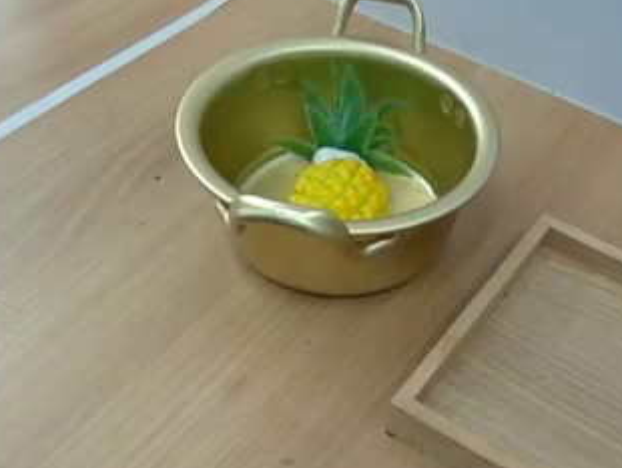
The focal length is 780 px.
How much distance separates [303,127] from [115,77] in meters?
0.157

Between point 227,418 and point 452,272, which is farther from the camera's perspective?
point 452,272

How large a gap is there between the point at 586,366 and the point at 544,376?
24mm

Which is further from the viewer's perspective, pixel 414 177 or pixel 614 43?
pixel 614 43

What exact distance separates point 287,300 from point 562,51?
27.4cm

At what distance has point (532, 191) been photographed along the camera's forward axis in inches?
19.17

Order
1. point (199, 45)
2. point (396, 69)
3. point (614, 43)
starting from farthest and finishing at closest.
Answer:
point (199, 45) → point (614, 43) → point (396, 69)

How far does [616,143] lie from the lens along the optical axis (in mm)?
521

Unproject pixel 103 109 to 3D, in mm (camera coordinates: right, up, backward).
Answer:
(-132, 79, -545)

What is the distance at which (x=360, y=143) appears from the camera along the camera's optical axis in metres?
0.452

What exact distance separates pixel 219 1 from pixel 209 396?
36.9cm

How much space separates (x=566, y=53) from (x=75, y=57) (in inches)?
13.42

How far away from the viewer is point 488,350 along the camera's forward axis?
1.265ft

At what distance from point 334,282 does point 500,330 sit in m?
0.090

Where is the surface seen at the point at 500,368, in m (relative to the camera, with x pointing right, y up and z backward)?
(0.094, -0.067, -0.377)

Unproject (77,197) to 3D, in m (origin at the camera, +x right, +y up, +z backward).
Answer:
(-0.133, 0.019, -0.482)

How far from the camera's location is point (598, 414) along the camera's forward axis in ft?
1.167

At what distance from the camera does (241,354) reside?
39.8cm

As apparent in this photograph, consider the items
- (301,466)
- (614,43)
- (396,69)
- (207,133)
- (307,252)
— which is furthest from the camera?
(614,43)

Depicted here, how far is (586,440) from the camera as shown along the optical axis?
0.346 m

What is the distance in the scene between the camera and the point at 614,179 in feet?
1.624

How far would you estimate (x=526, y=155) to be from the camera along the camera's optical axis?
512 millimetres

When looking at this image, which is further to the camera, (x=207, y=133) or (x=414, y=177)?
(x=414, y=177)
